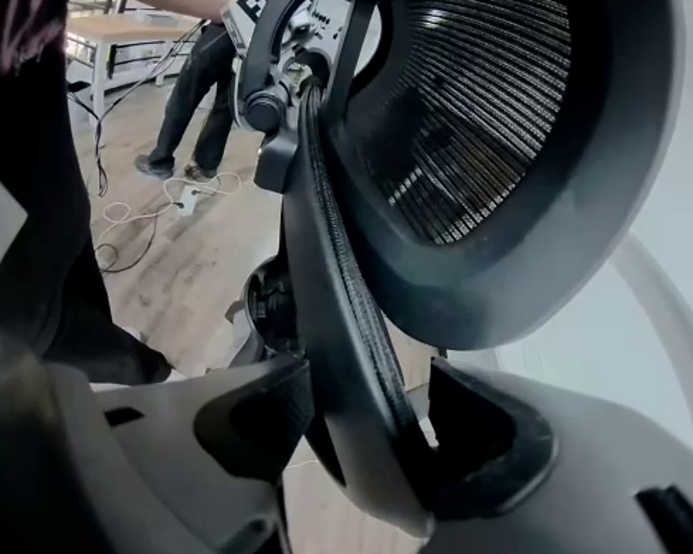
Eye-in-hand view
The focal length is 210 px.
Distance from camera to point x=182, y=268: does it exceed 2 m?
Nope
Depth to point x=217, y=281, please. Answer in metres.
1.040 m
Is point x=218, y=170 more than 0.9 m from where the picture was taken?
Yep
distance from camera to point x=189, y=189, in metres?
1.154 m
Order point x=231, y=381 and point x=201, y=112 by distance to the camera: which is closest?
Point x=231, y=381
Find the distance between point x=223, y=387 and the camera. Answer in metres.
0.070 m
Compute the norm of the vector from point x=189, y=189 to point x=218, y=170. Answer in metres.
0.340 m
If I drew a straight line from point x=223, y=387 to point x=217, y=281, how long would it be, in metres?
1.149 m
